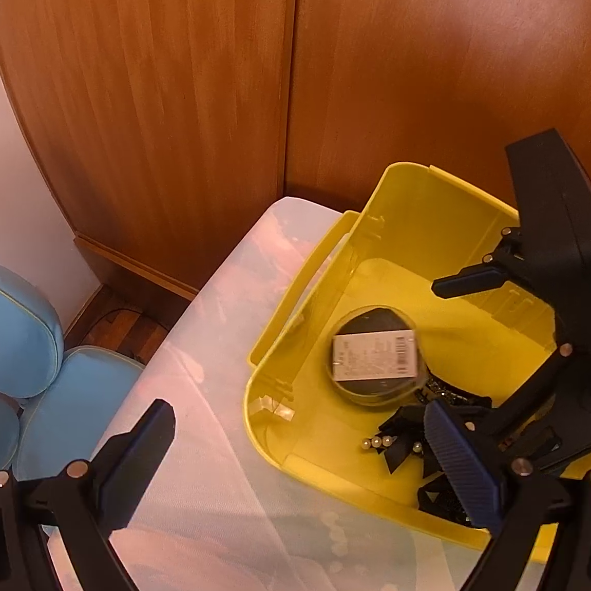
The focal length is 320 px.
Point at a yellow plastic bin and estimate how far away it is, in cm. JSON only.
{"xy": [425, 223], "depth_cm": 25.3}
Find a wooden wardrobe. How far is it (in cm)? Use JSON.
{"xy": [171, 107], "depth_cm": 31.3}
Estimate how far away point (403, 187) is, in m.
0.227
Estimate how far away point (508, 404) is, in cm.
11.9
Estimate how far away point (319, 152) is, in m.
0.332
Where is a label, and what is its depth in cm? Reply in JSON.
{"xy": [377, 355], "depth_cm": 22.6}
